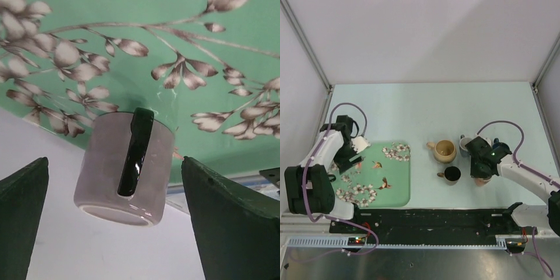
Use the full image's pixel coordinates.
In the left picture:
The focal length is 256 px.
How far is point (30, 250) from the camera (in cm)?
11.8
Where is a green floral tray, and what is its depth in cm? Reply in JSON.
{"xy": [273, 23], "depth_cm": 13.5}
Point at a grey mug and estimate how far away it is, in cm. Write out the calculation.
Pixel: (100, 161)
Opposite edges: (85, 155), (169, 174)
Size in pixels = √((169 - 85)² + (174 - 155)²) = 86 px
Actual size ≈ 8.2 cm
Depth = focal length × actual size / size in pixels = 256 × 8.2 / 86 = 24.4 cm
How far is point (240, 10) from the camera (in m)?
0.133
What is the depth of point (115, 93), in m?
0.219
